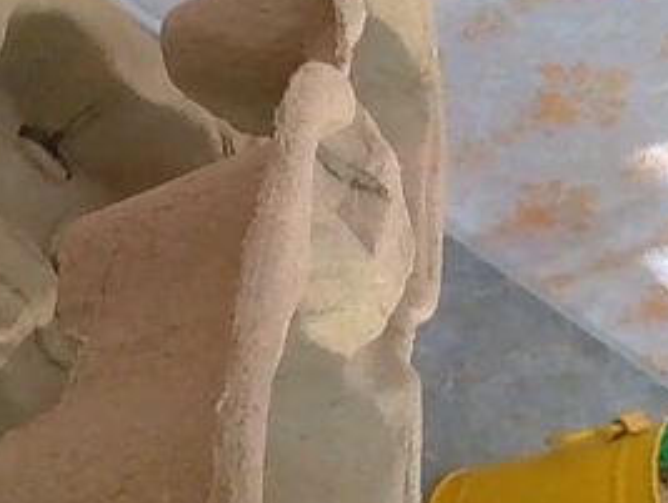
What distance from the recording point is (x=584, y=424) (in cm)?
60.7

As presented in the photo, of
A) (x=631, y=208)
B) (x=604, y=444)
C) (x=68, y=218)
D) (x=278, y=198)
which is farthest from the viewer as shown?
(x=631, y=208)

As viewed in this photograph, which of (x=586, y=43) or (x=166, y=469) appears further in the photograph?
(x=586, y=43)

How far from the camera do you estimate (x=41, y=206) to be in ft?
0.985

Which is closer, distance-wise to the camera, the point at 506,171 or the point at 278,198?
the point at 278,198

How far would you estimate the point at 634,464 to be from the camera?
40.2cm

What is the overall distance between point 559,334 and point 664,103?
169 mm

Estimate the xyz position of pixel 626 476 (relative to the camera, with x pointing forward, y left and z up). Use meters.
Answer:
(0.402, -0.115, -0.089)

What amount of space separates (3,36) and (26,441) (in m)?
0.161

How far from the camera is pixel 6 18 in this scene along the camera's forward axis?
26.5cm

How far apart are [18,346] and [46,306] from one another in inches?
0.47

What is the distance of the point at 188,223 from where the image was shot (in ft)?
0.454

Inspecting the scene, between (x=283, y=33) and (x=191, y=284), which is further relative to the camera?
(x=283, y=33)

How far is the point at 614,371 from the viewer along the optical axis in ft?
2.165

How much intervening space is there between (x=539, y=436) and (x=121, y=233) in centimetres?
45.5

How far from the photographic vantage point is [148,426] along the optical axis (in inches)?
4.89

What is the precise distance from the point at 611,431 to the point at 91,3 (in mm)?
276

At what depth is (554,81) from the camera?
1.645 feet

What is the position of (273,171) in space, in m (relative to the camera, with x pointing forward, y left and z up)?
(0.116, 0.007, 0.009)

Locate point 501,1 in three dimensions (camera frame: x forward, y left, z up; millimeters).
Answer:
(458, -77, 115)

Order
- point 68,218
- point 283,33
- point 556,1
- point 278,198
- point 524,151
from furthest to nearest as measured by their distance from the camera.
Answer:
point 524,151, point 556,1, point 68,218, point 283,33, point 278,198

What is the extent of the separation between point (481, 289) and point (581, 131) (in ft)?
0.343

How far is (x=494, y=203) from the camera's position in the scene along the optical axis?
0.589 metres
